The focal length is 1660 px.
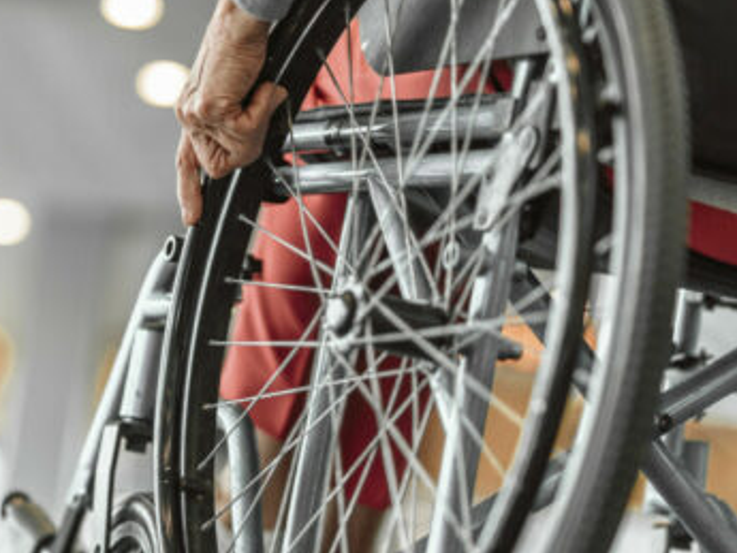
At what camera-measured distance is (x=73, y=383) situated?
12.2m

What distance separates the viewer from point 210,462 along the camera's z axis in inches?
47.4

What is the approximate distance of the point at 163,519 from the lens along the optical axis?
1.18 m

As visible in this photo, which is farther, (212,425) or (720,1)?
(212,425)

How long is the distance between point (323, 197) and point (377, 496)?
0.31 m

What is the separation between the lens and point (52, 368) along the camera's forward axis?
1217cm

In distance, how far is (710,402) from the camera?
1089mm

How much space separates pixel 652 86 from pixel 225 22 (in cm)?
42

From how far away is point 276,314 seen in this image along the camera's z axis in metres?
1.36

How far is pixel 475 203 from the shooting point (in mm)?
1054

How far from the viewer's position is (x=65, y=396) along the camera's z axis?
12212 mm

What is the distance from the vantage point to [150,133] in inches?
365

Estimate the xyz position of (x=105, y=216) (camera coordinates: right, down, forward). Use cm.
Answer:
(-187, -43, 1172)

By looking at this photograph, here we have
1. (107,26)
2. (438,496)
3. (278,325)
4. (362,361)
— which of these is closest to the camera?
(438,496)

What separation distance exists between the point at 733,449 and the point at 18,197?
391 inches

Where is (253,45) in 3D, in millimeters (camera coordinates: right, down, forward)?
(-79, -159, 1135)

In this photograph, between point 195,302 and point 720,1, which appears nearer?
point 720,1

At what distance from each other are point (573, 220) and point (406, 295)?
237 millimetres

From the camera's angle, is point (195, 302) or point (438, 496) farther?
point (195, 302)

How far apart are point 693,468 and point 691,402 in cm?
38

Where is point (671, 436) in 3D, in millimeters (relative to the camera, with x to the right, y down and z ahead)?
(233, 124, 1314)

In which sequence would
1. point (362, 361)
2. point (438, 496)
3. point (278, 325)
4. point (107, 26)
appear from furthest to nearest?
1. point (107, 26)
2. point (278, 325)
3. point (362, 361)
4. point (438, 496)

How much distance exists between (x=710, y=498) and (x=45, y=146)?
29.7 ft
